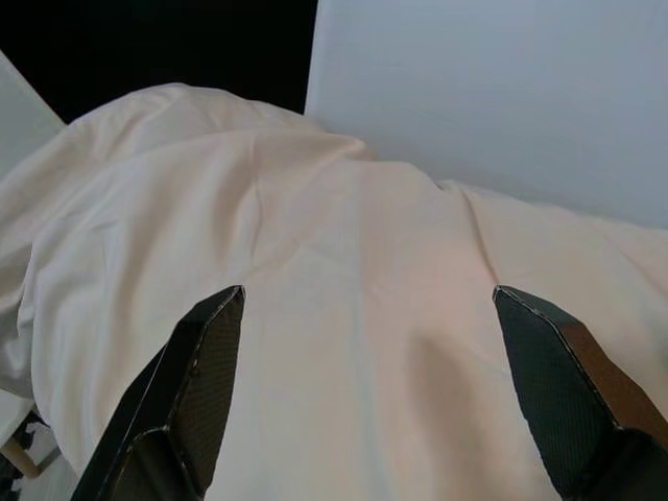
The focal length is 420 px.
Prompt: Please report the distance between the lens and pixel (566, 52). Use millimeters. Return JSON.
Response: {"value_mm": 317}

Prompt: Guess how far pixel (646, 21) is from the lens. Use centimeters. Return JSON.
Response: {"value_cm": 28.7}

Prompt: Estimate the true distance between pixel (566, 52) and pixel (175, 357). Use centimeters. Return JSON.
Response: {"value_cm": 35.5}

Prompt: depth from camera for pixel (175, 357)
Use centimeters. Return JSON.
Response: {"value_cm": 7.7}

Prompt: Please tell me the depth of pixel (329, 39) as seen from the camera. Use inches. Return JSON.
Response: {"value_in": 15.8}

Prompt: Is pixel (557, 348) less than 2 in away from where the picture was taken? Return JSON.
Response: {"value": false}

